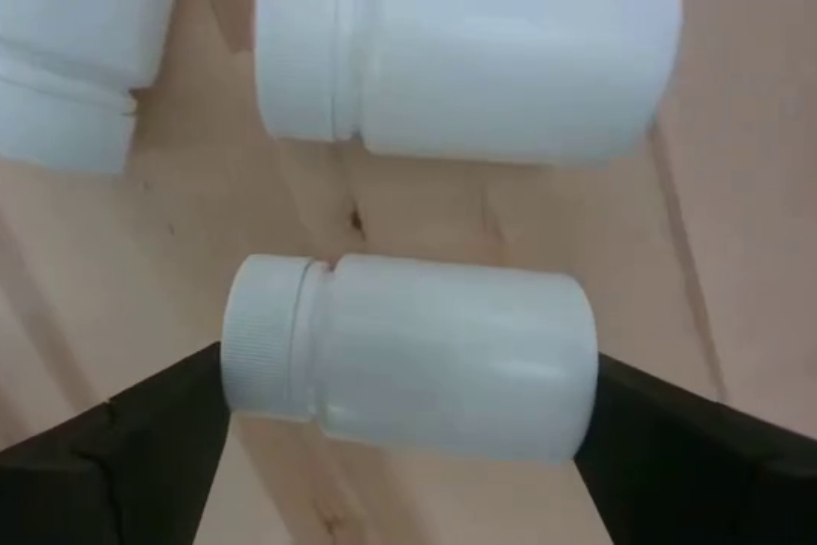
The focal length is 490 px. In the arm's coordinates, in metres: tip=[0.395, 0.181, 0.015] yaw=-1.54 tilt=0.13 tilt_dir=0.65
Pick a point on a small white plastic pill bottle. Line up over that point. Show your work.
Small white plastic pill bottle: pixel (43, 62)
Going straight down, the gripper lands at: (393, 358)
Gap right in the picture ≈ -0.065 m
Gap up in the picture ≈ 0.060 m
Picture right, in the arm's axes = (cos(yaw), sin(yaw)) = (cos(-1.54), sin(-1.54)) = (0.031, -1.000)
Picture up, in the arm's axes = (-sin(yaw), cos(yaw)) = (1.000, 0.031)
Move = gap right * picture right + gap up * picture up = -0.065 * (0.031, -1.000) + 0.060 * (1.000, 0.031) = (0.058, 0.067) m
New position = tip + move = (0.395, 0.181) + (0.058, 0.067) = (0.453, 0.248) m
Distance to move = sqrt(0.058^2 + 0.067^2) = 0.089 m
Lined up to begin with (within 0.02 m)? 0.089 >= 0.02, so no
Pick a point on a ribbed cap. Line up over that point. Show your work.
Ribbed cap: pixel (264, 294)
Going straight down, the gripper lands at: (393, 358)
Gap right in the picture ≈ -0.025 m
Gap up in the picture ≈ 0.018 m
Picture right, in the arm's axes = (cos(yaw), sin(yaw)) = (cos(-1.54), sin(-1.54)) = (0.031, -1.000)
Picture up, in the arm's axes = (-sin(yaw), cos(yaw)) = (1.000, 0.031)
Move = gap right * picture right + gap up * picture up = -0.025 * (0.031, -1.000) + 0.018 * (1.000, 0.031) = (0.017, 0.026) m
New position = tip + move = (0.395, 0.181) + (0.017, 0.026) = (0.412, 0.207) m
Distance to move = sqrt(0.017^2 + 0.026^2) = 0.031 m
Lined up to begin with (within 0.02 m)? 0.031 >= 0.02, so no
